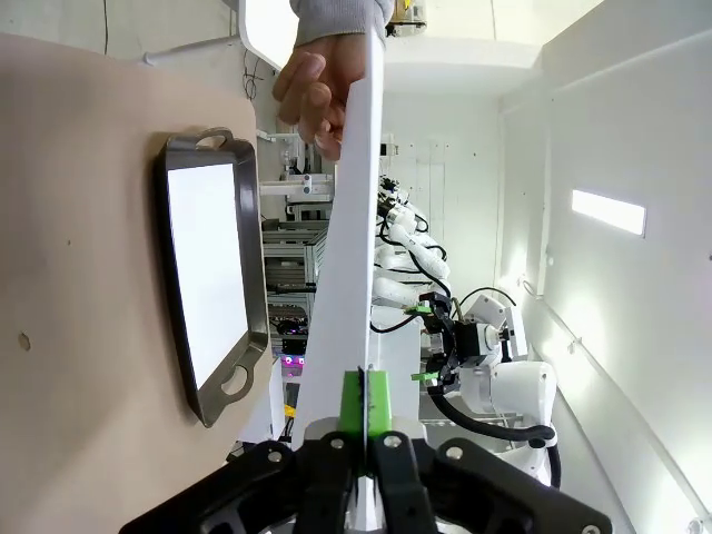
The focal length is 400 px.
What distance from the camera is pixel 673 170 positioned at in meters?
1.58

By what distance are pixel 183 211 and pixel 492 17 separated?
4.35 metres

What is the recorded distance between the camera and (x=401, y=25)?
12.358 ft

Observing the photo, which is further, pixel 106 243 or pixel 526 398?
pixel 526 398

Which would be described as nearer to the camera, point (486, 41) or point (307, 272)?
point (307, 272)

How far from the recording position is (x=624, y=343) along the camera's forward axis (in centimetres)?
219.6

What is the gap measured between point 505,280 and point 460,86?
2477 mm

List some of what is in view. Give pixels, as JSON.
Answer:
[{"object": "sheet", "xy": [346, 223]}]

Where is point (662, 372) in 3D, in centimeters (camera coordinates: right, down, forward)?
(173.5, 56.3, 173.3)

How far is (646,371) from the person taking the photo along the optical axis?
75.00 inches

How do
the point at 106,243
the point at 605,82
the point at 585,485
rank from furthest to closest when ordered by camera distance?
the point at 585,485
the point at 605,82
the point at 106,243

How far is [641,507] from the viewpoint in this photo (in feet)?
5.54

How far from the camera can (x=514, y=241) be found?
4.59 metres

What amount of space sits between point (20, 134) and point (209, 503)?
12.16 inches

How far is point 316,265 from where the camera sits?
221.8 cm

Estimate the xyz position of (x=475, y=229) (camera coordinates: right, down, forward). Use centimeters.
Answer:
(160.0, -55.1, 509.4)

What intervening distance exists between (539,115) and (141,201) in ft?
13.16

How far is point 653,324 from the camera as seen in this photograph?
186.4 cm
